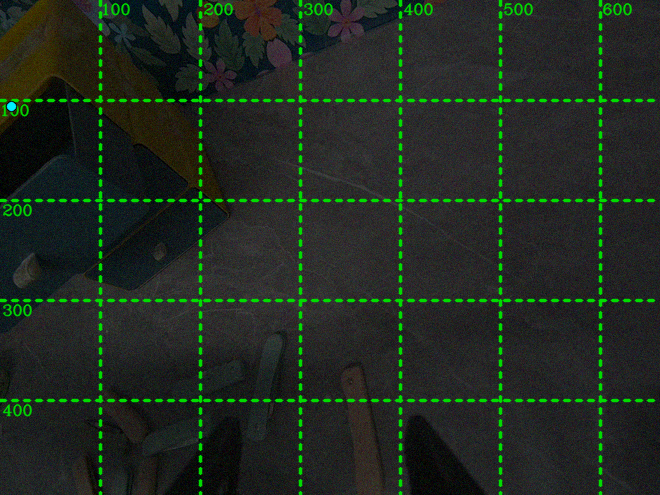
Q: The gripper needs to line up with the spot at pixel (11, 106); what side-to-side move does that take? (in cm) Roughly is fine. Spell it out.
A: Twenty-four centimetres left.
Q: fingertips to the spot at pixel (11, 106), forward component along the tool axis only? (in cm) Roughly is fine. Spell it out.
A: Twenty centimetres.
